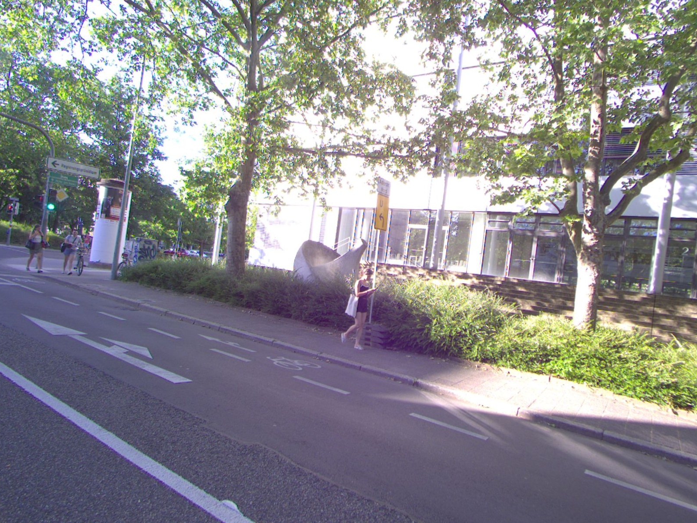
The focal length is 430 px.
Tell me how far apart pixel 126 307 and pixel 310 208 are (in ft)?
58.9

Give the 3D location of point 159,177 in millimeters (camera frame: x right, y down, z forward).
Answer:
(-19693, -8366, 46407)

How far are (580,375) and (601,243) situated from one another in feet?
7.60

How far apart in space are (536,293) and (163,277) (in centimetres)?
1289

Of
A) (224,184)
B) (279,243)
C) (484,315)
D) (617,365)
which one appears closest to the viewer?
(617,365)

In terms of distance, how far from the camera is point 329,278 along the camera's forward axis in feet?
37.2

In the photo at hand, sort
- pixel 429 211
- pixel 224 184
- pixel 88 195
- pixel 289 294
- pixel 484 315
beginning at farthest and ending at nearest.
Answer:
pixel 88 195 > pixel 429 211 > pixel 224 184 > pixel 289 294 > pixel 484 315

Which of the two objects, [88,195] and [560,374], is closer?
[560,374]

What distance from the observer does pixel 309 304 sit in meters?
10.7

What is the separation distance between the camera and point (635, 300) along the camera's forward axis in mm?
13726

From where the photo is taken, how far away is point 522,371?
304 inches

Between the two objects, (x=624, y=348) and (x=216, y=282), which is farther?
(x=216, y=282)

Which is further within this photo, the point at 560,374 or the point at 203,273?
the point at 203,273

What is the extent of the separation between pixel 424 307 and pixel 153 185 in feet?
131

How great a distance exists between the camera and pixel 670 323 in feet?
39.7

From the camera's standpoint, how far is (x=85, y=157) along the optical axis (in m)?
46.5

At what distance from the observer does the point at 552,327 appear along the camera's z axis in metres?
8.43

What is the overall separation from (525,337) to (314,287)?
539 cm

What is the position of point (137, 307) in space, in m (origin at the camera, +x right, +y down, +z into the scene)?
(-5.55, 1.19, 11.65)

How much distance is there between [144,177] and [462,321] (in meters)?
39.8

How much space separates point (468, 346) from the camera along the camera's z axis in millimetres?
8380

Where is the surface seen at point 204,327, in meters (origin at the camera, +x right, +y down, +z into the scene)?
(-3.26, 1.46, 9.93)

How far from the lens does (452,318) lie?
869cm
